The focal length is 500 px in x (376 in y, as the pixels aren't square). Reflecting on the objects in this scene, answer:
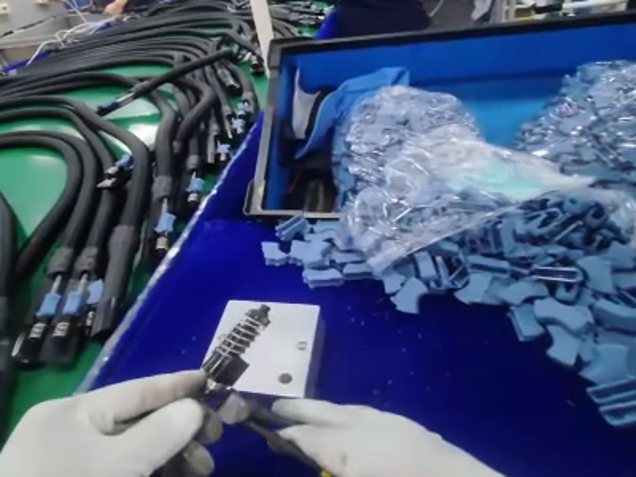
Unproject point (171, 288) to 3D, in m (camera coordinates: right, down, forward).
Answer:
(-0.174, 0.075, 0.584)

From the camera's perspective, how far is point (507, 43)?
30.94 inches

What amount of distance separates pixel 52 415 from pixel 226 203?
508 mm

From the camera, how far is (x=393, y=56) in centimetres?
87.1

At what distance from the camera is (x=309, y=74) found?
0.882m

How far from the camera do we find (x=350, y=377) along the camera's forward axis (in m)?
0.466

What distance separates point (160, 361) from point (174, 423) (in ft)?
0.746

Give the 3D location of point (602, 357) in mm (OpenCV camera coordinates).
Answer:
(217, 118, 444)

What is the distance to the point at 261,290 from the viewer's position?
22.02 inches

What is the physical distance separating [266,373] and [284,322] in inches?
2.31

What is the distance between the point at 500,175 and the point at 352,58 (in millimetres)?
448

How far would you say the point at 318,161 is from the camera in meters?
0.776

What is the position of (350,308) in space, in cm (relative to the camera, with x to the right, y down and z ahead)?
(2.8, 8.9, 53.1)

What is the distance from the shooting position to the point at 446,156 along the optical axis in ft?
2.014

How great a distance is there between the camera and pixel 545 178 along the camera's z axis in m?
0.591

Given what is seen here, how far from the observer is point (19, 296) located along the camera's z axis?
2.091ft

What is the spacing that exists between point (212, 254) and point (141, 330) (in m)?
0.142
